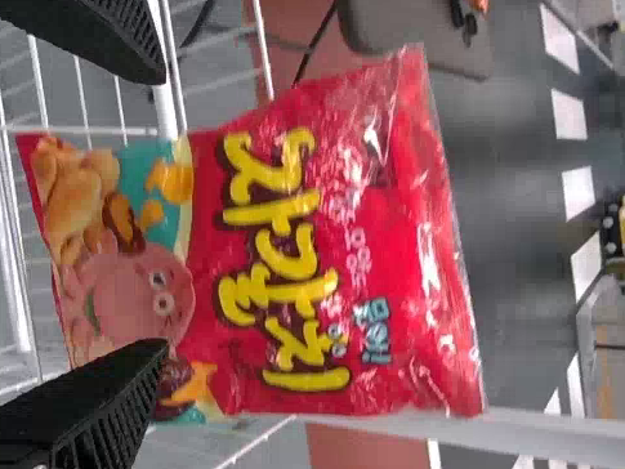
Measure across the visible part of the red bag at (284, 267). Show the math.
Actual span ≈ 20.1 cm
Edge pixels: (61, 318), (455, 228)
Span in the image = √((455 − 61)² + (318 − 228)²) = 404 px
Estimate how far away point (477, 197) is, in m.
3.480
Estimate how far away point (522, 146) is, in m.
4.303
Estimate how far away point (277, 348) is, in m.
0.231
